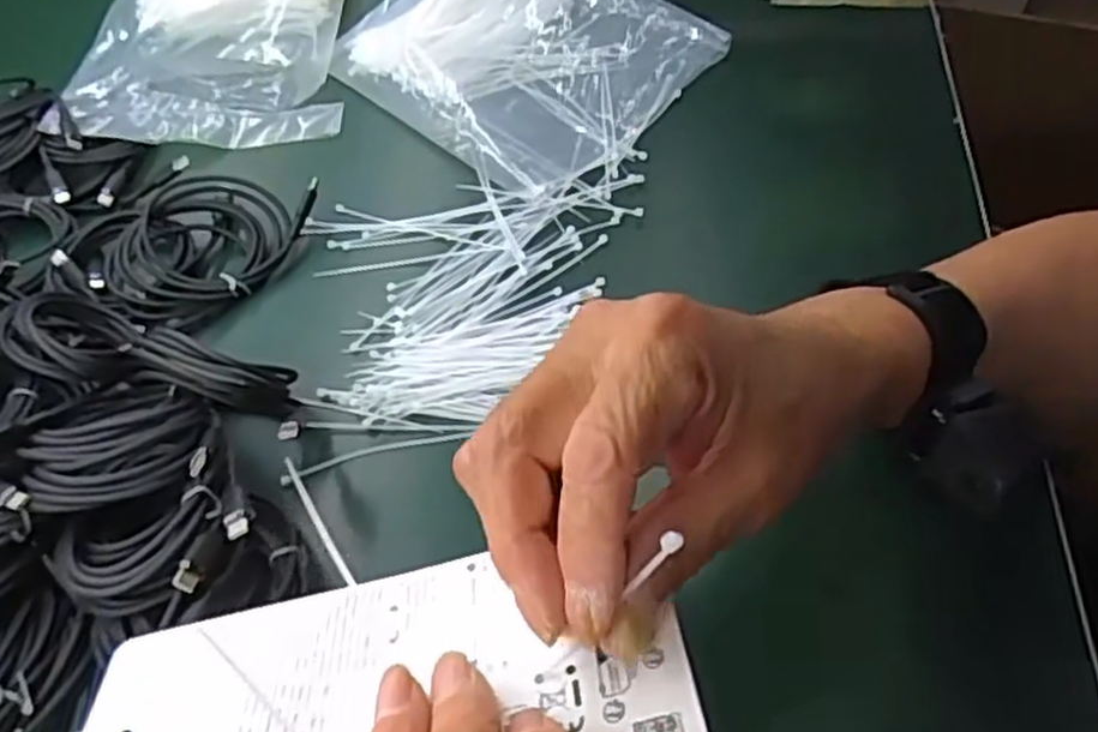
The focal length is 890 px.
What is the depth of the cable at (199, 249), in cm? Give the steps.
Endpoints: (117, 212), (312, 212)
True size: about 11.6 cm
Size in the image = 312 - 117 = 195 px
Distance from the camera = focal length * true size / size in the image = 890 * 11.6 / 195 = 52.9 cm
